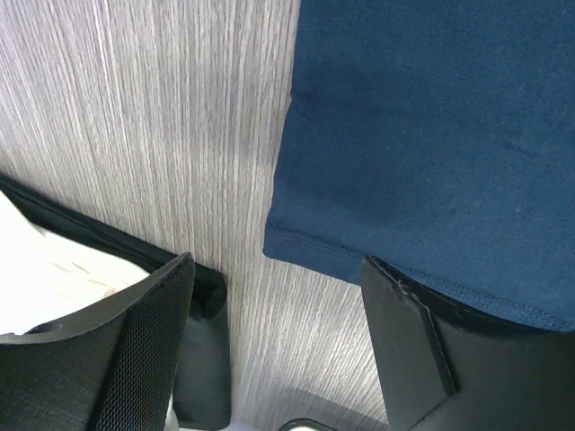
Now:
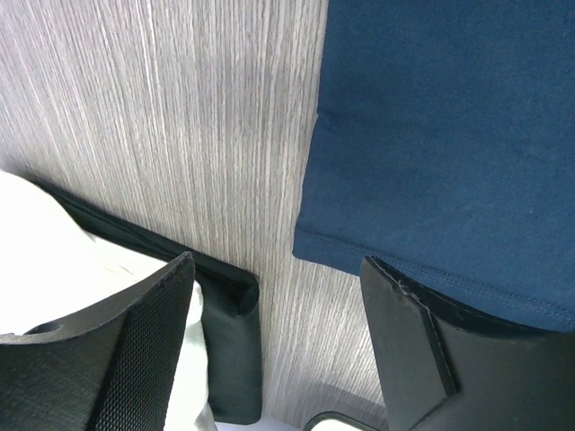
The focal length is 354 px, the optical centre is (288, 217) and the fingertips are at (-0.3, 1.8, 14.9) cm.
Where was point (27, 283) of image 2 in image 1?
out of view
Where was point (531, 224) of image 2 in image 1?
[517, 223]
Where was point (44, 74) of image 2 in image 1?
out of view
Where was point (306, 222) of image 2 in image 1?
[278, 218]
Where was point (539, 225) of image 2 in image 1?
[525, 225]
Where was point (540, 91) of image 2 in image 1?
[534, 76]
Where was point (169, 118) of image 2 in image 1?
[126, 99]
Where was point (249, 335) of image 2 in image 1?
[215, 339]
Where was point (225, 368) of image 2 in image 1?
[191, 373]
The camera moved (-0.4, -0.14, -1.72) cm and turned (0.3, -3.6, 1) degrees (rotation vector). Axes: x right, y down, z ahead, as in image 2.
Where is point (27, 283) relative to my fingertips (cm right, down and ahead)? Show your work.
Match in image 1: out of view, so can't triangulate
Depth by eye ≈ 26.6 cm
Right of the camera ≈ -19.9 cm
Down from the camera ≈ 5.0 cm
Offset = (right, down, depth) − fingertips = (-19.9, 5.0, 26.6) − (-0.3, 1.8, 14.9) = (-19.6, 3.2, 11.7) cm
Between the fingers? no
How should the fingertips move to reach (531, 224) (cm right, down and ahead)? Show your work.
Match in image 1: (517, 223)
Lens distortion: small
Without the rotation = (517, 223) rotated by (-0.3, 3.6, -1) degrees = (550, 221)
Shift in x = 550 − 531 = 19 px
Pixels from centre = 550 − 288 = 262 px
Depth = (focal length × move right − pixels from centre × move ahead) / shift = (354 × (-0.4) − 262 × (-1.72)) / 19 = (-141.6 − (-450.64)) / 19 = 309.04 / 19 = 16.3 cm
Right of the camera ≈ 11.4 cm
Down from the camera ≈ 0.3 cm
Offset = (right, down, depth) − fingertips = (11.4, 0.3, 16.3) − (-0.3, 1.8, 14.9) = (11.7, -1.5, 1.4) cm
Between the fingers? no
